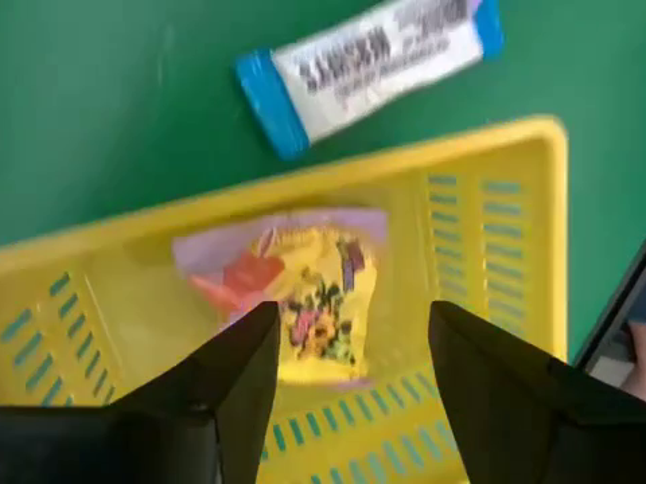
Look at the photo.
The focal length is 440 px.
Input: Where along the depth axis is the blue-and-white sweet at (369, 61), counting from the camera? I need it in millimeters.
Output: Roughly 141 millimeters.
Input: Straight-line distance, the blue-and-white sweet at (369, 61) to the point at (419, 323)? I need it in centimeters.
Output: Roughly 10.7 centimeters.
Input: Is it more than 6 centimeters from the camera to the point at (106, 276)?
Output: Yes.
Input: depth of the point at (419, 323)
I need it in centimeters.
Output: Roughly 18.8 centimeters.
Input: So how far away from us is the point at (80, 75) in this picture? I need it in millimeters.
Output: Roughly 126 millimeters.
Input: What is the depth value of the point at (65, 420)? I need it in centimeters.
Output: Roughly 3.5 centimeters.
